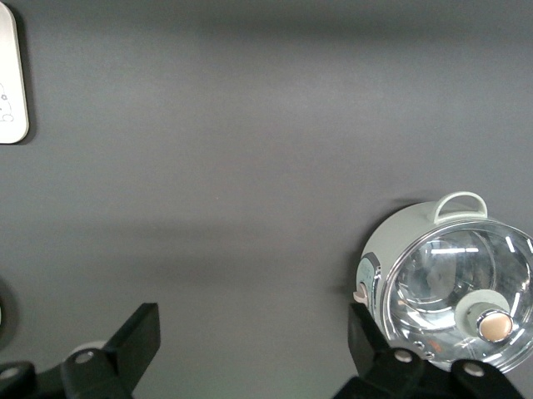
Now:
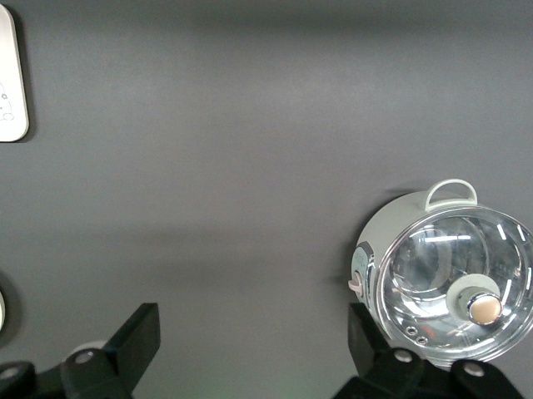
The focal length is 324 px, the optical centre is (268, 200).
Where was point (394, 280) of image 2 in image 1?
[399, 291]
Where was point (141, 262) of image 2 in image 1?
[141, 268]
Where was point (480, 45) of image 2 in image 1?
[492, 54]
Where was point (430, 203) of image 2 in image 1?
[440, 215]
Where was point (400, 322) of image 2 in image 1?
[407, 336]
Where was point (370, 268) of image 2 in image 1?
[376, 279]
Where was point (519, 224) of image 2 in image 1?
[529, 238]
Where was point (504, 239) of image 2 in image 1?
[512, 253]
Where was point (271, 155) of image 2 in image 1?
[276, 162]
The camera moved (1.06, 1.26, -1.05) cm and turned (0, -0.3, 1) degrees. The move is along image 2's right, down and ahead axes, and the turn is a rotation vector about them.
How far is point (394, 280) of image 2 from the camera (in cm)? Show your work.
Same point in image 1: (399, 291)
Lens distortion: small
With the camera's turn undone = (399, 291) rotated by (0, 0.3, -1) degrees = (403, 289)
Parallax in x = 403 - 394 = 9 px, too small to triangulate
Depth by eye ≈ 53.9 cm
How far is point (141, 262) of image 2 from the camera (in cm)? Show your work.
Same point in image 1: (141, 268)
Lens distortion: small
With the camera's turn undone = (141, 268) rotated by (0, 0.3, -1) degrees = (144, 270)
Parallax in y = 270 - 262 = 8 px, too small to triangulate
Depth by eye ≈ 59.0 cm
